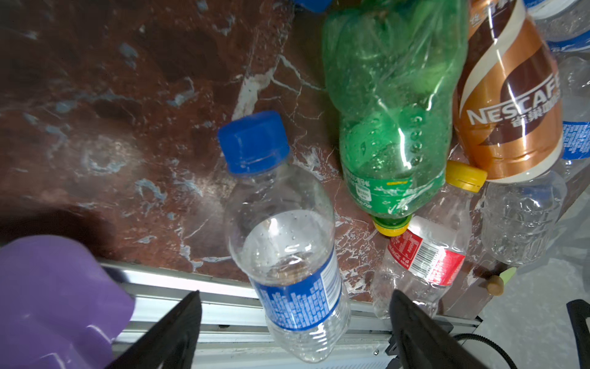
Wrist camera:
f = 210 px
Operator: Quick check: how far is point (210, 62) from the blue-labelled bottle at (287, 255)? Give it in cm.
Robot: About 10 cm
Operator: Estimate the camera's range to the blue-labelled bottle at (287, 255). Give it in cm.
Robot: About 10 cm
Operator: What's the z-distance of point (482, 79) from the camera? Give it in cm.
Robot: About 13 cm
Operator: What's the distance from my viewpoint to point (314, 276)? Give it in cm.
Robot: About 11 cm
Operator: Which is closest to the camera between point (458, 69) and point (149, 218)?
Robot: Point (458, 69)
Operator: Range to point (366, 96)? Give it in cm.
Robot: About 9 cm
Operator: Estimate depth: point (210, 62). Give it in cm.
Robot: About 10 cm
